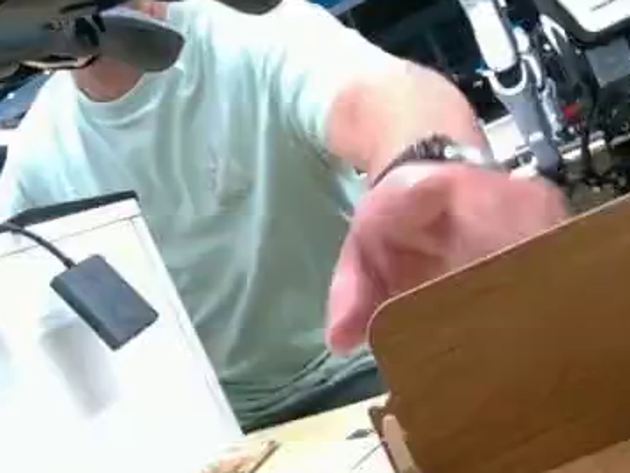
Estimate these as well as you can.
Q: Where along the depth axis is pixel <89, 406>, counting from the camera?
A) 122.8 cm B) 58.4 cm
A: B
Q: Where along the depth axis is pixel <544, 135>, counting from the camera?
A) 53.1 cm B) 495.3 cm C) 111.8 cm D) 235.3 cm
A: D
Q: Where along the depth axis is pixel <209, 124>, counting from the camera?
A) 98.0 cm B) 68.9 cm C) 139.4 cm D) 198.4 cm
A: A
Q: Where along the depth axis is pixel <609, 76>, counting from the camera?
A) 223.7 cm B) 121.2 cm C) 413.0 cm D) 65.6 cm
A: A
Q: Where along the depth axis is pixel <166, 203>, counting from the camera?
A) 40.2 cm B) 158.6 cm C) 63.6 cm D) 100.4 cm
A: D
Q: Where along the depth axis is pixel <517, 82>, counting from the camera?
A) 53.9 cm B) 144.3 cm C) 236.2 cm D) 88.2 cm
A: C
